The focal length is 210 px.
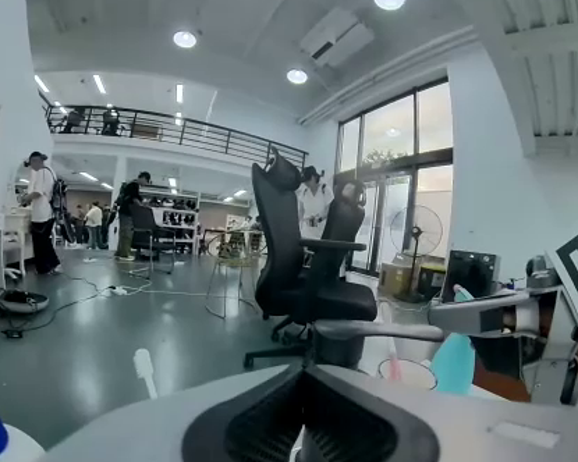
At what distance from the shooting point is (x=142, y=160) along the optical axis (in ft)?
15.293

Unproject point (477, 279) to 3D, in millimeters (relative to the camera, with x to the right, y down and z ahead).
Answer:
(2219, 498, 1918)

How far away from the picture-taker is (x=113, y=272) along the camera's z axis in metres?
2.440

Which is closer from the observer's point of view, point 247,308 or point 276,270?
point 276,270

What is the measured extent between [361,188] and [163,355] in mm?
1575

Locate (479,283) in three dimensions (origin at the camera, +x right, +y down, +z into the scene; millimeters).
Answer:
(2231, 540, 1876)

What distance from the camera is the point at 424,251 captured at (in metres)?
3.359

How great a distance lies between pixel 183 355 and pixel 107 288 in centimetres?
155.1

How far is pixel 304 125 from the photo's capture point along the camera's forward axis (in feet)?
21.937

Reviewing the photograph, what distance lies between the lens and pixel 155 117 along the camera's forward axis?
4934 millimetres

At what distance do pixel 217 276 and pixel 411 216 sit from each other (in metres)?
3.692

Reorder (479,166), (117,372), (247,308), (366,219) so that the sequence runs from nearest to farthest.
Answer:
(117,372), (247,308), (479,166), (366,219)

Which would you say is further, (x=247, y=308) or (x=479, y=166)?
(x=479, y=166)

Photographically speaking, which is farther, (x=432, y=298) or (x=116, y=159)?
(x=116, y=159)

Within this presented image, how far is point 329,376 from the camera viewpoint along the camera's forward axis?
8.4 centimetres

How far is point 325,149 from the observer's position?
6.130 m

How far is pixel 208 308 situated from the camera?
5.707 ft

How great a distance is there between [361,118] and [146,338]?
20.688ft

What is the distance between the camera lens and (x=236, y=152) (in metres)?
5.710

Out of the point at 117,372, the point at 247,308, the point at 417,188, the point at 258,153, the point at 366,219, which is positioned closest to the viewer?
the point at 117,372

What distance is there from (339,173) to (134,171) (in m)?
5.524

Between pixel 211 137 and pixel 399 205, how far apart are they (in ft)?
16.217

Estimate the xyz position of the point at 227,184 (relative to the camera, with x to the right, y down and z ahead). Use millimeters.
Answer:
(-1812, -1408, 6184)
